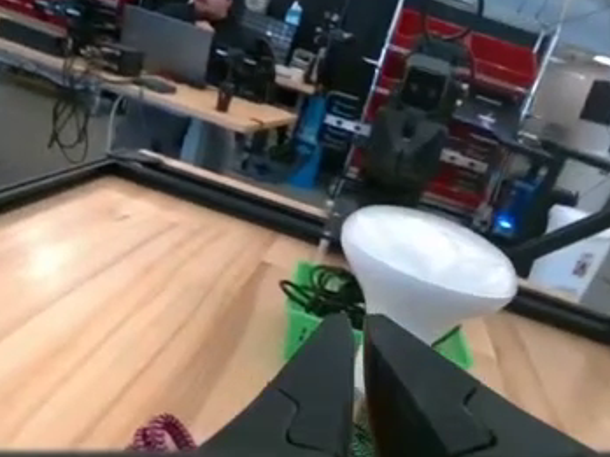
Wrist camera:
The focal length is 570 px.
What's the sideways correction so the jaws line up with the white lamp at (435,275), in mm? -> Approximately 48 mm right.
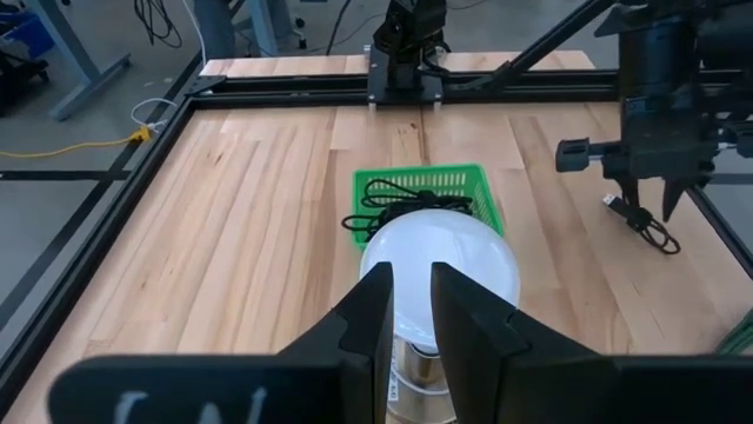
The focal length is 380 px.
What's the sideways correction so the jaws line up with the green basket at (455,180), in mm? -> Approximately 81 mm right.
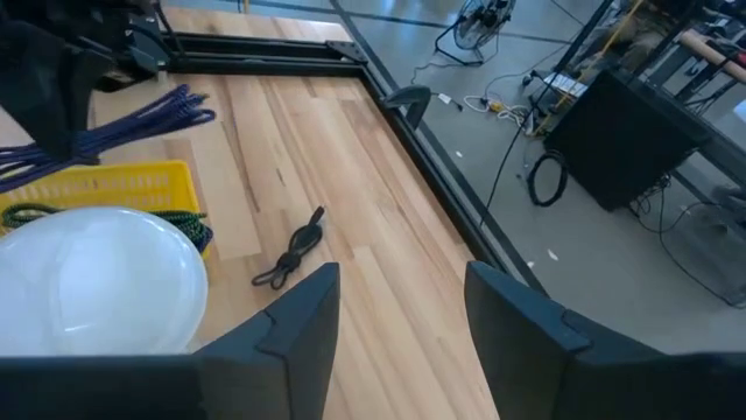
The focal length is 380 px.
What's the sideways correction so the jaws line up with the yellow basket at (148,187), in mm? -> Approximately 223 mm left.
